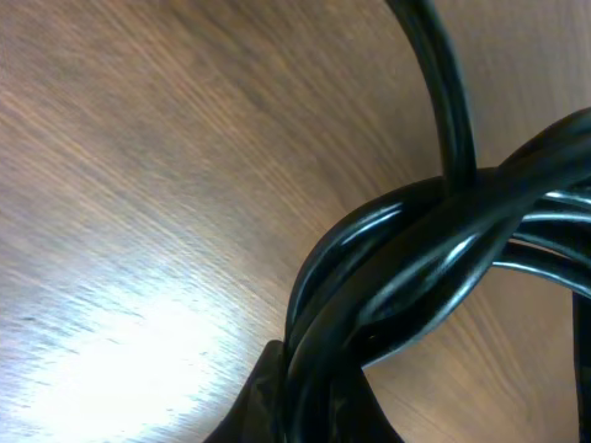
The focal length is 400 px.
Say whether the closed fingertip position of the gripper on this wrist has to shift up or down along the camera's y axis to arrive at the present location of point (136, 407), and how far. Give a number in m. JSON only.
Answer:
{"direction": "down", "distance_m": 0.062}

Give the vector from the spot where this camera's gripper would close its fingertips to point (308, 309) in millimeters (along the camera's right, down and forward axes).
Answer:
(-1, -13, 1)

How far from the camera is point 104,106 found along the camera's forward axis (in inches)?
5.63

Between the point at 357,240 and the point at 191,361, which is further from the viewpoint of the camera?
the point at 191,361

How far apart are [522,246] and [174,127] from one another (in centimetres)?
12.6

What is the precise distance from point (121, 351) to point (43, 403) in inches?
1.55

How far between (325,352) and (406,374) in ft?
0.841

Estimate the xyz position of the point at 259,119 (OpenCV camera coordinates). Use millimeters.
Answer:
(-15, -42, 168)

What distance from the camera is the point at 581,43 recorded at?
0.227 m

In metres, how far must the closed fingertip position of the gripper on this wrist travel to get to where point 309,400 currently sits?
0.029

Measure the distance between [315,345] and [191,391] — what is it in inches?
6.52

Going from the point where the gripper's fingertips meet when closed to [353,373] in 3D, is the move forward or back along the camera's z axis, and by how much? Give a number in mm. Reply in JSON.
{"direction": "back", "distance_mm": 19}

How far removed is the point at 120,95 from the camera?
0.143m

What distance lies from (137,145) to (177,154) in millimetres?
15

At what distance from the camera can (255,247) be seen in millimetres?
195

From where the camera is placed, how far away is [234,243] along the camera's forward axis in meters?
0.189

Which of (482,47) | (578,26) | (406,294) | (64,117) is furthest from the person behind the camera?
(578,26)

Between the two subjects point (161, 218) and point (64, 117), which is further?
point (161, 218)

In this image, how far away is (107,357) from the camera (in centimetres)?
18.8

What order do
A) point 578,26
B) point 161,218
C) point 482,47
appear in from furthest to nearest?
point 578,26 > point 482,47 > point 161,218

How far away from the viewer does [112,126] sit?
0.147 metres

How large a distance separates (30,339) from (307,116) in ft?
0.487

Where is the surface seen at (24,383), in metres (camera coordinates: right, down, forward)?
(-0.117, 0.070, 0.177)

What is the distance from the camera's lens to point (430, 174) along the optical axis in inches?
8.75

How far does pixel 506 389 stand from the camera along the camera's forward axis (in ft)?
1.303

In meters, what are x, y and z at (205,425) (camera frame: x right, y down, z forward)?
(-0.052, 0.119, 0.234)

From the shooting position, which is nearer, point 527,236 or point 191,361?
point 527,236
